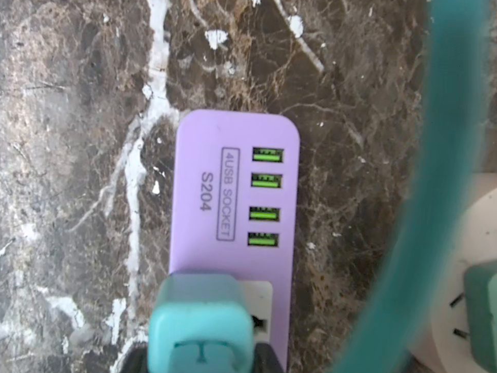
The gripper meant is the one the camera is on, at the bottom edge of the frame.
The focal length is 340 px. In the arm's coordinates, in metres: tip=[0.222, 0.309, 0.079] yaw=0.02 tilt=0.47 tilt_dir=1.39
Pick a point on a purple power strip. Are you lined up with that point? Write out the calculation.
Purple power strip: at (217, 165)
Where the gripper would land: (183, 279)
Offset right in the image ≈ 0.011 m
Offset up in the image ≈ 0.051 m
Image right, in the arm's axes = (cos(yaw), sin(yaw)) = (cos(0.02), sin(0.02)) = (1.000, 0.020)
Image up, in the arm's axes = (-sin(yaw), cos(yaw)) = (-0.020, 1.000)
Move = offset right × image right + offset up × image up = 0.011 × (1.000, 0.020) + 0.051 × (-0.020, 1.000) = (0.010, 0.051) m
Target = tip + move = (0.222, 0.309) + (0.010, 0.051) = (0.232, 0.360) m
Distance to move = √(0.010² + 0.051²) = 0.052 m
Lined up (within 0.02 m)? 0.052 ≥ 0.02, so no
